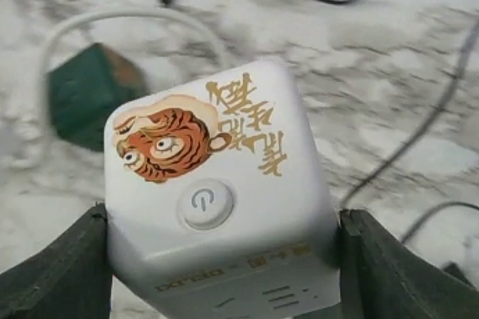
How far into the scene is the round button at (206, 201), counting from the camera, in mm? That's 127 mm.
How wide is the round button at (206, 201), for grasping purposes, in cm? 1.3 cm
